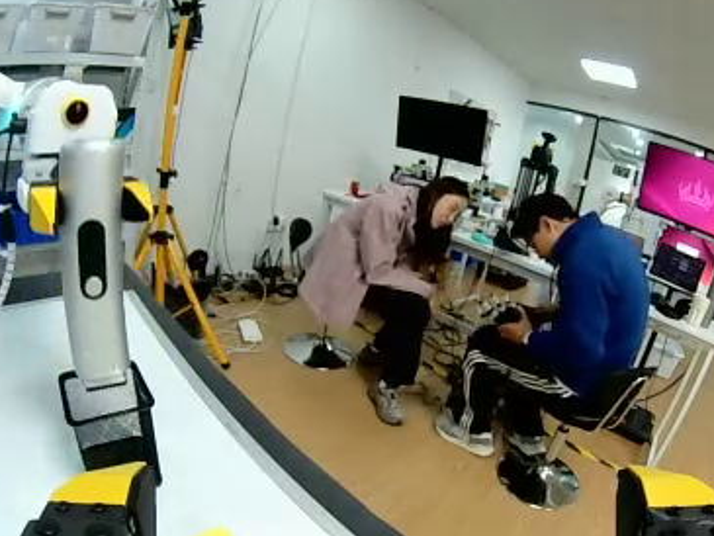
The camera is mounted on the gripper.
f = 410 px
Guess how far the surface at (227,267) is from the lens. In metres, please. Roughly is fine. 2.89 metres
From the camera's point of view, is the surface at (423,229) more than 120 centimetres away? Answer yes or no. Yes
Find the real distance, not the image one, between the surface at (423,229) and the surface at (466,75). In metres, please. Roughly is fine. 3.34 metres
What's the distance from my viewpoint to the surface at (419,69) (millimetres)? 3672 millimetres
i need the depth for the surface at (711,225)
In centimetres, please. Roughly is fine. 141 centimetres
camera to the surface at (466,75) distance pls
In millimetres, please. 4209 millimetres
